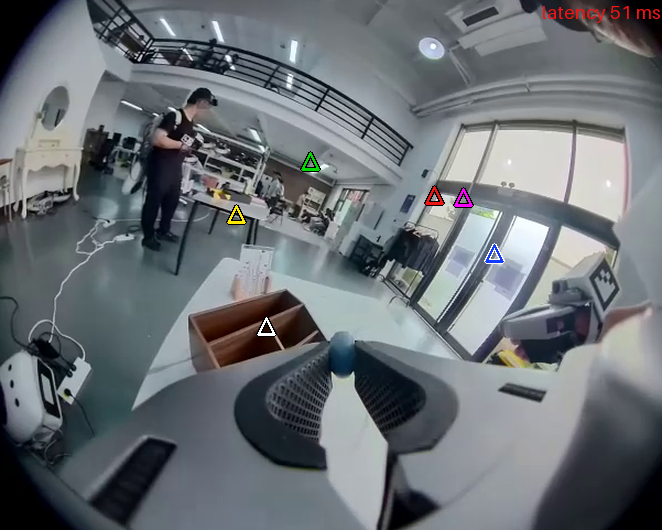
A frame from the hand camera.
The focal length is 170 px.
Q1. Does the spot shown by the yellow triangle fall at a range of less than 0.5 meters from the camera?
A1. no

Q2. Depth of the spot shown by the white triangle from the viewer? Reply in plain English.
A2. That's 0.24 meters.

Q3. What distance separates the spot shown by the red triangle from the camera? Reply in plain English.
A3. It's roughly 3.28 meters from the lens.

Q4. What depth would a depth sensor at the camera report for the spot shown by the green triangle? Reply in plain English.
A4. Its depth is about 4.87 meters.

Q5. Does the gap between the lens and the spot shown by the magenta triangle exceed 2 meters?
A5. yes

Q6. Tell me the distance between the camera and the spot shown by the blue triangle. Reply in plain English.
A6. Roughly 1.96 meters.

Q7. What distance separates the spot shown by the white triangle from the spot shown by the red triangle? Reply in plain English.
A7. ~4.28 meters

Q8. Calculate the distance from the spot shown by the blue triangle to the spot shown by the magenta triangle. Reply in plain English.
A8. Just about 1.35 meters.

